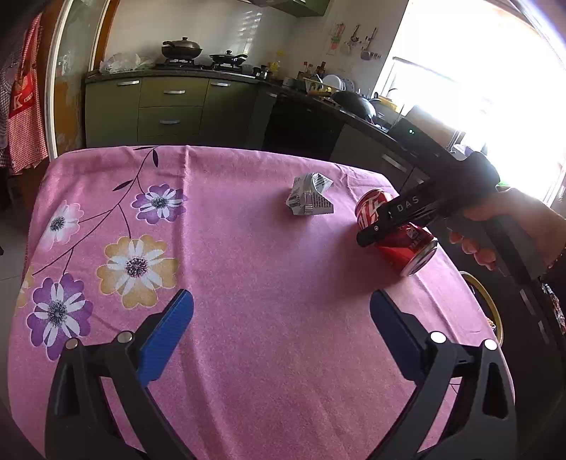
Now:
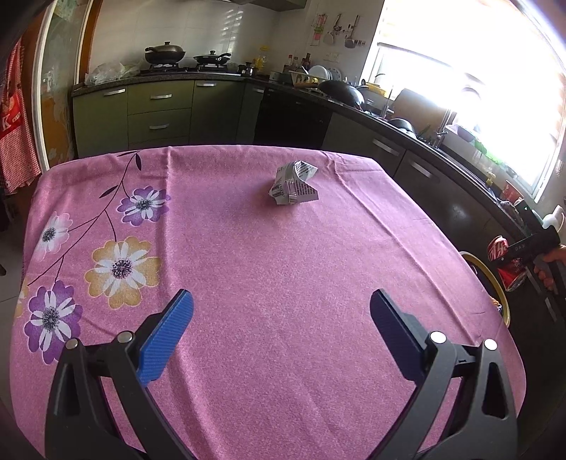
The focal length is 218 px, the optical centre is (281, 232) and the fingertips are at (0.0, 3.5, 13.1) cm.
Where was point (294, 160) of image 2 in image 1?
[310, 171]
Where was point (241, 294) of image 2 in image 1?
[258, 302]
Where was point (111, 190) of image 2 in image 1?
[125, 184]
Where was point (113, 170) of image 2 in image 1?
[128, 163]
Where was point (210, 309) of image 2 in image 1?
[228, 315]
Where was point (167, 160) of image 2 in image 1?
[185, 159]
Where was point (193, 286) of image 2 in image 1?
[211, 291]
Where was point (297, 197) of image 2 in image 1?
[313, 209]
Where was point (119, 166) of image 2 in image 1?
[134, 160]
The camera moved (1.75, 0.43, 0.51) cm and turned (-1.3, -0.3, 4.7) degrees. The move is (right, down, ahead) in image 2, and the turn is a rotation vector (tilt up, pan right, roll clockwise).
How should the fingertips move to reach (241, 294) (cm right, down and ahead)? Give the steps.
In image 1: (258, 302)
Lens distortion: small
Corrected for the turn = (258, 302) rotated by (1.3, 0.3, -4.7) degrees = (265, 298)
Parallax in x = 265 - 241 = 24 px
Pixels from centre = 265 - 281 = -16 px
Depth = (focal length * move right - pixels from centre * move ahead) / parallax = (218 * 1.75 - (-16) * 0.51) / 24 = (381.5 - (-8.16)) / 24 = 389.66 / 24 = 16.2 cm
Right of the camera ~ -3.0 cm
Down from the camera ~ 4.8 cm
Offset = (right, down, depth) - fingertips = (-3.0, 4.8, 16.2) - (0.0, 3.5, 13.1) = (-3.0, 1.3, 3.1) cm
Between the fingers? no
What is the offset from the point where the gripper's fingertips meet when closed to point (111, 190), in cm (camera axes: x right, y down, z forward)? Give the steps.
In image 1: (125, 184)
Lens distortion: too large to triangulate
Depth by eye ~ 20.0 cm
Right of the camera ~ -20.5 cm
Down from the camera ~ -5.0 cm
Offset = (right, down, depth) - fingertips = (-20.5, -5.0, 20.0) - (0.0, 3.5, 13.1) = (-20.5, -8.5, 6.9) cm
Between the fingers? no
